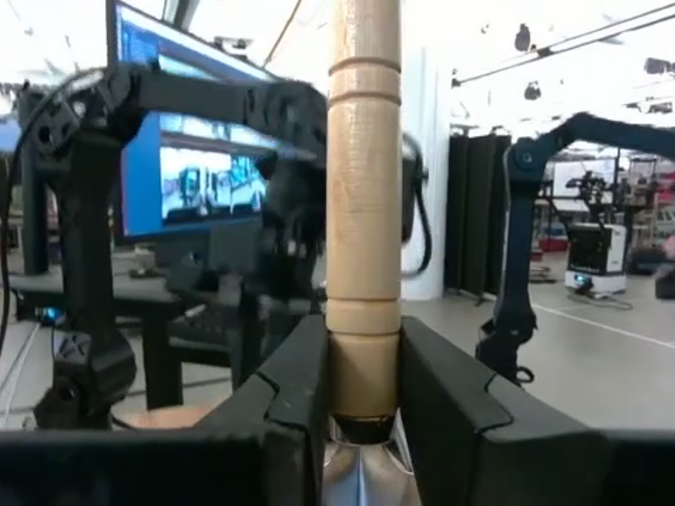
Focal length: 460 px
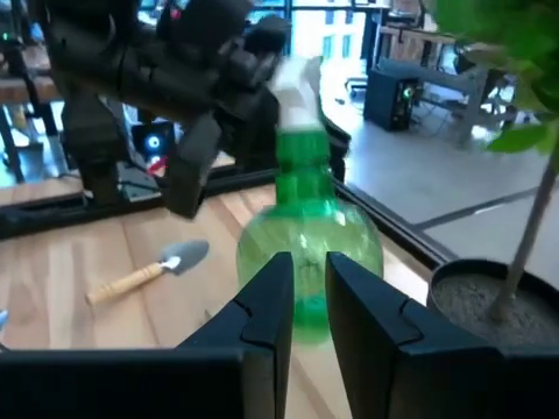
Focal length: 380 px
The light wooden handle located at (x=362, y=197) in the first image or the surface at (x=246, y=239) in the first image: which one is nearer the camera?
The light wooden handle located at (x=362, y=197) in the first image
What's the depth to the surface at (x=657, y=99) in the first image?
506.4 cm
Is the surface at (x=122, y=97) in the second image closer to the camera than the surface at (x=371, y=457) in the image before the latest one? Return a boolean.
False
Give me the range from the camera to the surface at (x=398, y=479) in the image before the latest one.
9.1 cm
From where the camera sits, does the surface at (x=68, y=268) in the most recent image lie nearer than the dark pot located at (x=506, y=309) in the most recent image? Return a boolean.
False
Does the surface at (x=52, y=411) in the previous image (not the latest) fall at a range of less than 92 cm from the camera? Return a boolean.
True
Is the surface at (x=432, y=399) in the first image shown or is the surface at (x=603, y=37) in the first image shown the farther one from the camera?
The surface at (x=603, y=37) in the first image shown
